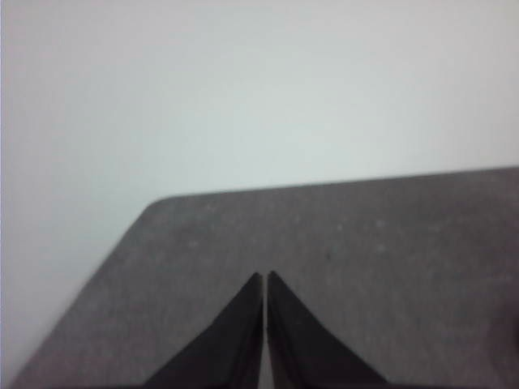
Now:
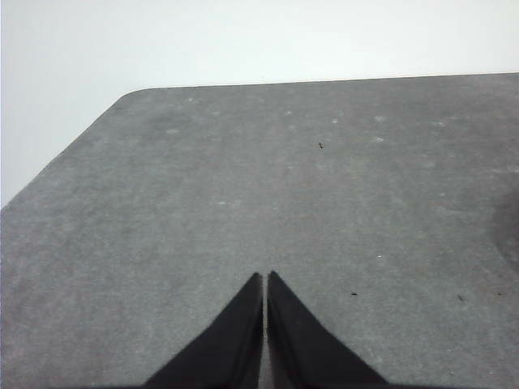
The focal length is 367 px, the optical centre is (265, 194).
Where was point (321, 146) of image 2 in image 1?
[328, 256]
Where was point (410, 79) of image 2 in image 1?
[407, 179]
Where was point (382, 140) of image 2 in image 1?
[384, 248]
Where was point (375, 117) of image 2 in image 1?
[377, 223]
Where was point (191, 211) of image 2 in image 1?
hidden
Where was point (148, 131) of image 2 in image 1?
[173, 244]
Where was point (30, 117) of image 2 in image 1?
[64, 227]
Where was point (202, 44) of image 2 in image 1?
[218, 159]
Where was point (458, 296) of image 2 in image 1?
out of view
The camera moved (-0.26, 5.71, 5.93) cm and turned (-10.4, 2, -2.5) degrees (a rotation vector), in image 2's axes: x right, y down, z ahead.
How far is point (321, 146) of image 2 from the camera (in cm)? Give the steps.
Same point in image 1: (328, 256)
Lens distortion: small
Without the rotation = (328, 256) rotated by (10.4, -2, 2.5) degrees = (313, 191)
Disparity in y = 191 - 146 = 45 px
Pixels from centre = 191 - 194 = -3 px
Depth = (focal length * move down - pixels from centre * move ahead) / disparity = (367 * 5.71 - (-3) * 5.93) / 45 = (2095.57 - (-17.79)) / 45 = 2113.36 / 45 = 47.0 cm
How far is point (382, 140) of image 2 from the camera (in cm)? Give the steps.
Same point in image 1: (384, 248)
Lens distortion: small
Without the rotation = (384, 248) rotated by (10.4, -2, 2.5) degrees = (368, 186)
Disparity in y = 186 - 140 = 46 px
Pixels from centre = 186 - 194 = -8 px
Depth = (focal length * move down - pixels from centre * move ahead) / disparity = (367 * 5.71 - (-8) * 5.93) / 46 = (2095.57 - (-47.44)) / 46 = 2143.01 / 46 = 46.6 cm
